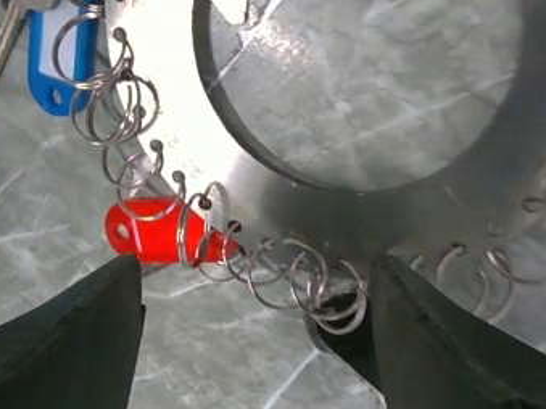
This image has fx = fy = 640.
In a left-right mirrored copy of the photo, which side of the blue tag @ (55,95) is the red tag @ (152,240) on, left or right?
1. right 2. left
2
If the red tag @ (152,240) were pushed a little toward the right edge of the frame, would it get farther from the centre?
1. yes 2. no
2
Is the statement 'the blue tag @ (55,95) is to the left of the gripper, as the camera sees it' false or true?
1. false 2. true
2
